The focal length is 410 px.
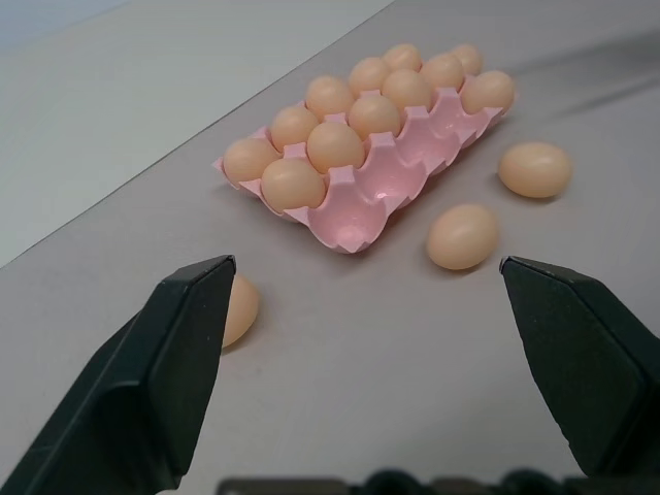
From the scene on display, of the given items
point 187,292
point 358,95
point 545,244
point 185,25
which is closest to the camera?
point 187,292

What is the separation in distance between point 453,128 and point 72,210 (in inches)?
11.94

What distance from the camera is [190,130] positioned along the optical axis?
0.38 metres

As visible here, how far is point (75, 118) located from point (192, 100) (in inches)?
4.73

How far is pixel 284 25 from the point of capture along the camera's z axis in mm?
533

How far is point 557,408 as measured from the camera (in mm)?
81

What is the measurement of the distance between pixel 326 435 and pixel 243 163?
0.583 feet

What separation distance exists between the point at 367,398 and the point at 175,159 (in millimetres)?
261

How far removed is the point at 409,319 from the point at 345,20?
1.509ft

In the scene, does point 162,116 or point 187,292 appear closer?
point 187,292

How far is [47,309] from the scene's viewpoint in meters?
0.25

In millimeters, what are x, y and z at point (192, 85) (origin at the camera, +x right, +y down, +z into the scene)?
(-150, -180, 437)

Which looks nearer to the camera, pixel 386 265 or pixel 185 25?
pixel 386 265

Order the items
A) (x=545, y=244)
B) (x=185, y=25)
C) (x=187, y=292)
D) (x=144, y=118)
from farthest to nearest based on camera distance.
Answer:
(x=185, y=25) > (x=144, y=118) > (x=545, y=244) > (x=187, y=292)

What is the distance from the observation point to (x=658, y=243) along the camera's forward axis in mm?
248

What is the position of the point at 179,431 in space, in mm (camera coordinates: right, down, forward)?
(-25, 31, 68)

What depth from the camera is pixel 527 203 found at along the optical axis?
0.28 meters

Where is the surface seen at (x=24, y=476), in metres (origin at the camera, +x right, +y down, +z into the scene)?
(-0.038, 0.028, 0.050)

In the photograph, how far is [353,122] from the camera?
0.29 metres

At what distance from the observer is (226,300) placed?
94 mm

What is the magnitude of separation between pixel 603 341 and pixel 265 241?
8.98 inches

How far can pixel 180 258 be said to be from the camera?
0.27 meters

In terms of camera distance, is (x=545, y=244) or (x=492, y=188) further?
(x=492, y=188)
